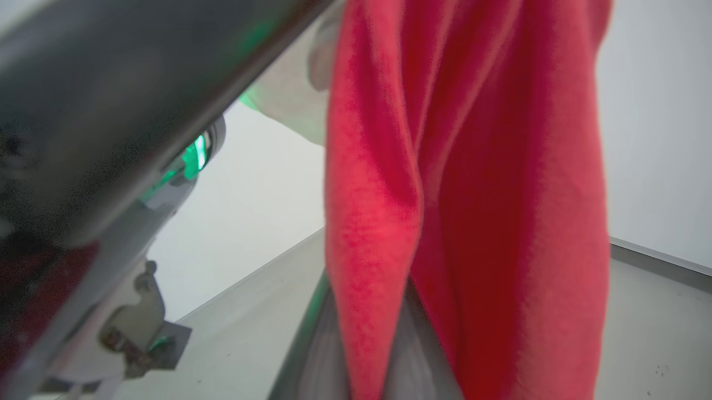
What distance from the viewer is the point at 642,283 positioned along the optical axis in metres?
0.626

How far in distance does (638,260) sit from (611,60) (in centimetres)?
46.6

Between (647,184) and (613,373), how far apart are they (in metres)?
0.385

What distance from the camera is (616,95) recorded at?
20.47 inches

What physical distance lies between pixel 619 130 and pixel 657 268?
0.376 meters

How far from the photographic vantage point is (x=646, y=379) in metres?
0.468

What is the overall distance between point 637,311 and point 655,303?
0.052 metres

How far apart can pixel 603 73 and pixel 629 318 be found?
52.3cm

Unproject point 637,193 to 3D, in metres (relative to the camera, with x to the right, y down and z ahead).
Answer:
(0.607, -0.010, 0.563)

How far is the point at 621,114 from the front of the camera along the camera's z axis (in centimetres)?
52.8

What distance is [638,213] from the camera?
0.577 meters

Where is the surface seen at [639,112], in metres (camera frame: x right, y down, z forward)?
(0.552, -0.167, 0.504)

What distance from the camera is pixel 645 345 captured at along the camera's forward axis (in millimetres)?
514

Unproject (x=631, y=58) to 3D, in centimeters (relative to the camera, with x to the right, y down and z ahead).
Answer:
(51.2, -26.0, 47.8)

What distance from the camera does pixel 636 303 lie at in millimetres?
588

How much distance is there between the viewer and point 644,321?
0.551 metres

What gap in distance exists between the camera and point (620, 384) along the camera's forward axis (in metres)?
0.471
